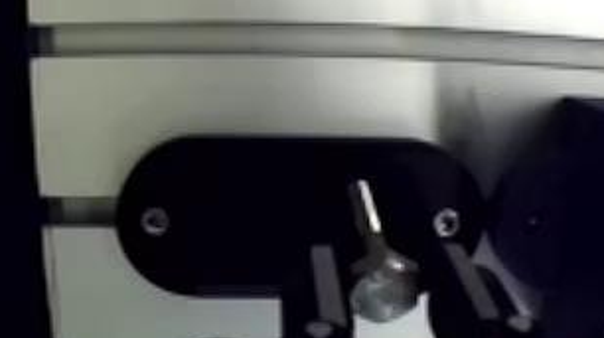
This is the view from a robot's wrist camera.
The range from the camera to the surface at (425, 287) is 19 cm.
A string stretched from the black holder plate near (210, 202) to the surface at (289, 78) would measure 4 cm.
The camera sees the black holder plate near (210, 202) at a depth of 20 cm.
